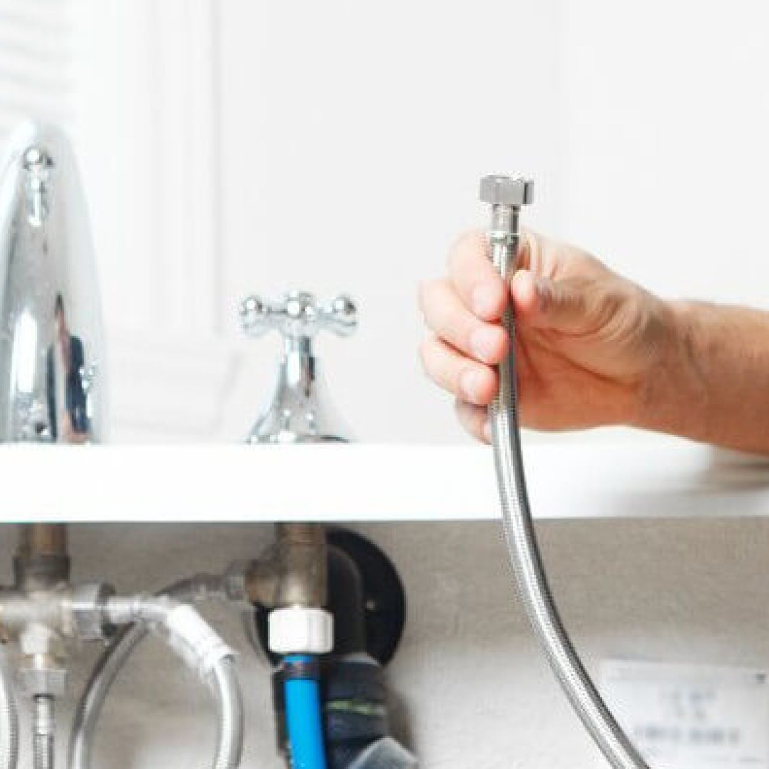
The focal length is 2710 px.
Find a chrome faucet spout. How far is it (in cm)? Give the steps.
Location: (38, 305)
Endpoints: (38, 442), (41, 125)
Size in pixels = √((41 - 38)² + (442 - 125)²) = 317 px
Actual size ≈ 18.2 cm
Depth = focal length · actual size / size in pixels = 2710 · 18.2 / 317 = 155.6 cm
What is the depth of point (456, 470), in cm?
150.6
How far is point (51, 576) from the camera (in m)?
1.543
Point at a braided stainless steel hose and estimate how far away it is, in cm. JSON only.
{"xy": [543, 598], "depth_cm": 135.1}
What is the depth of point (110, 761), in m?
1.583
